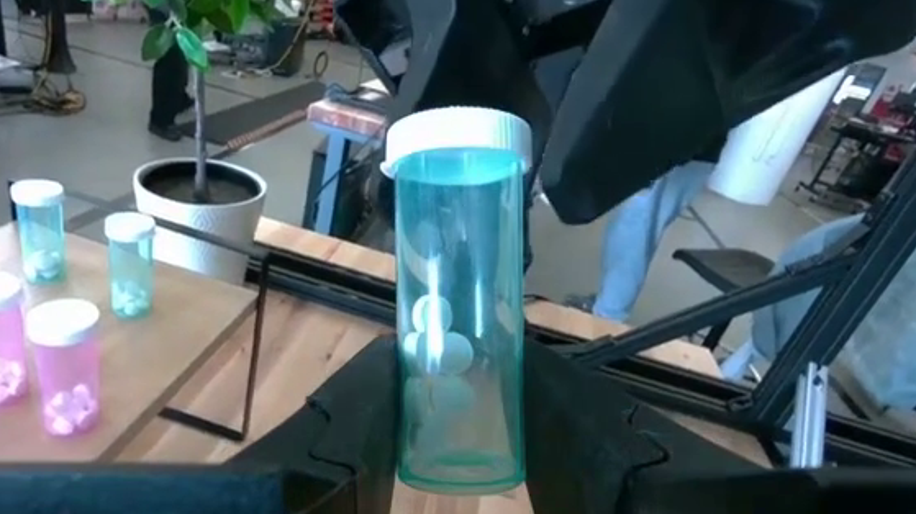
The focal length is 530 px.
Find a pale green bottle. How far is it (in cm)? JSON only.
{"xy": [454, 308], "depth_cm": 9.2}
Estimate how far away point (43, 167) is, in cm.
270.5
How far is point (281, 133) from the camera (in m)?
3.835
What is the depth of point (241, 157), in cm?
324.4
